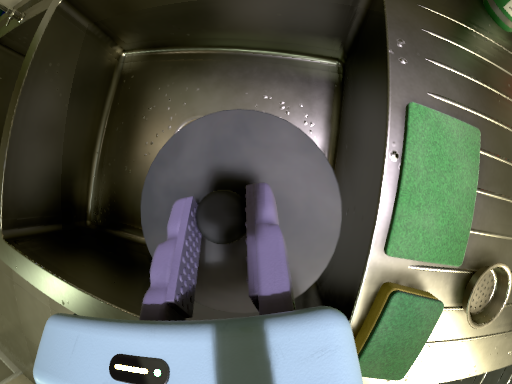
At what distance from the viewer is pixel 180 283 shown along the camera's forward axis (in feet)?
0.275

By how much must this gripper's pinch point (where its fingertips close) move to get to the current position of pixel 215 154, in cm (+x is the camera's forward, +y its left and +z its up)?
(1.6, 1.9, 2.3)

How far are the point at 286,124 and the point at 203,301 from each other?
0.373 ft

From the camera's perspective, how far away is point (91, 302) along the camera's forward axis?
24.5cm

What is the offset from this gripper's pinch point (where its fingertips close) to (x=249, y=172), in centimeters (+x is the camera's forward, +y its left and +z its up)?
(1.2, 0.0, 1.3)

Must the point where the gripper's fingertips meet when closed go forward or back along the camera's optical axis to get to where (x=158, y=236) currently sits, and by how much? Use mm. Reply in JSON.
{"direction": "forward", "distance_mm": 20}

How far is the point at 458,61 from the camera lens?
0.643 ft

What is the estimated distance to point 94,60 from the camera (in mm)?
437

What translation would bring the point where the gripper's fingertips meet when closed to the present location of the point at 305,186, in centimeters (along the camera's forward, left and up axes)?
(1.0, -3.0, 0.6)

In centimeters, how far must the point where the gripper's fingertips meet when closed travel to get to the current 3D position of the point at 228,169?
2.3

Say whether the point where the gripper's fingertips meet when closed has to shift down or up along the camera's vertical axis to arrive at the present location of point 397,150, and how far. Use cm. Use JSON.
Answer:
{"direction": "up", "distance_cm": 4.2}

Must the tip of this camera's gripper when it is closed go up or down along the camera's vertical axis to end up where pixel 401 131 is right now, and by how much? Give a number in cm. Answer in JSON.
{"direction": "up", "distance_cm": 6.1}

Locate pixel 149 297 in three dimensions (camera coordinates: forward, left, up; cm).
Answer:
(7.7, 3.8, -3.7)

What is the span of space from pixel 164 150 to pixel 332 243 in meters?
0.111

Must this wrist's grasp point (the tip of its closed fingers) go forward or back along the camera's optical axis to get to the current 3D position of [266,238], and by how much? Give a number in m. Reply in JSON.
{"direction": "back", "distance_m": 0.032}

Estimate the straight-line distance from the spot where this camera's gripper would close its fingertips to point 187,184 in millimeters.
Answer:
39

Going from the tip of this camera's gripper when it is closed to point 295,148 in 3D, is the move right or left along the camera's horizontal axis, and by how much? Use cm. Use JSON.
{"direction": "right", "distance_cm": 2.5}

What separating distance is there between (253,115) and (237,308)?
4.39 inches

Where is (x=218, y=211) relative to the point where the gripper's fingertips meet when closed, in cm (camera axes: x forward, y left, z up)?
(-1.2, 1.3, -0.6)

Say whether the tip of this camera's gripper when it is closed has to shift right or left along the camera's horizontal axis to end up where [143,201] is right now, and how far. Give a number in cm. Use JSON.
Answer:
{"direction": "left", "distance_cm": 6.6}
